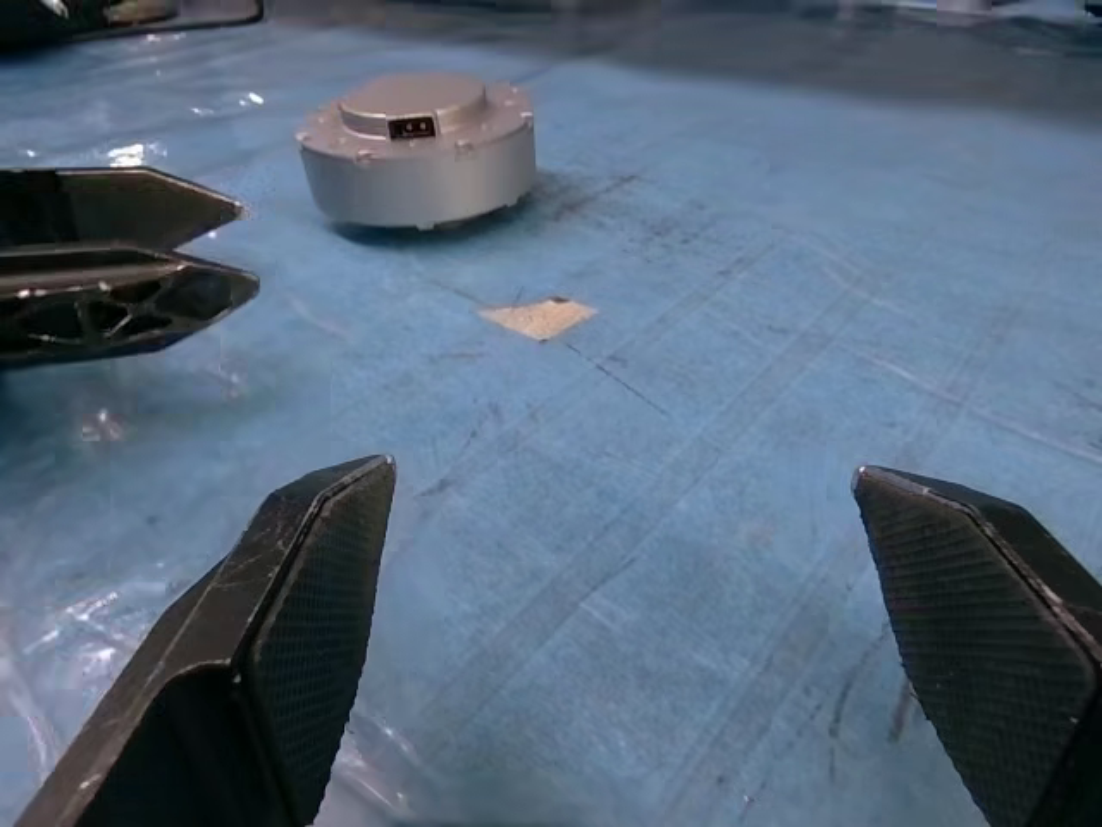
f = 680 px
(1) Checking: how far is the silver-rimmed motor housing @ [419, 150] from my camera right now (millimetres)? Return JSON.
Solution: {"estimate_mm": 240}
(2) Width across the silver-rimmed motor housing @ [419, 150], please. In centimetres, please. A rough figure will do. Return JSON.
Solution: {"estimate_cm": 9}
